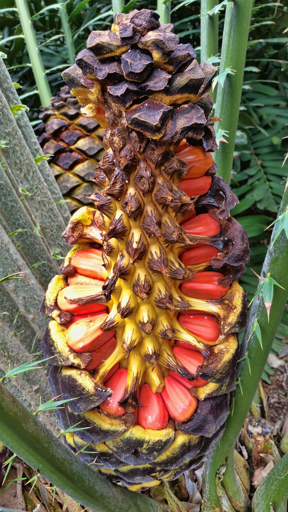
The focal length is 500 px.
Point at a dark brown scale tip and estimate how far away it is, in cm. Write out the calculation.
Location: (231, 244)
Edge pixels: (229, 264), (234, 218)
Size in pixels = √((234 - 229)² + (264 - 218)²) = 46 px
True size ≈ 3.5 cm
Distance = focal length × true size / size in pixels = 500 × 3.5 / 46 = 38.0 cm
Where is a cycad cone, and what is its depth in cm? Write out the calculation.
Location: (146, 263)
Edge pixels: (146, 486), (149, 13)
Size in pixels = √((149 - 146)² + (486 - 13)²) = 473 px
True size ≈ 35.5 cm
Distance = focal length × true size / size in pixels = 500 × 35.5 / 473 = 37.5 cm
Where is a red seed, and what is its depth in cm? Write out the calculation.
Location: (88, 333)
Edge pixels: (67, 343), (114, 331)
Size in pixels = √((114 - 67)² + (343 - 331)²) = 49 px
True size ≈ 3.7 cm
Distance = focal length × true size / size in pixels = 500 × 3.7 / 49 = 37.8 cm
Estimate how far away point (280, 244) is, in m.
0.360
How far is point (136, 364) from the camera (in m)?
0.382
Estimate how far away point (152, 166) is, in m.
0.335
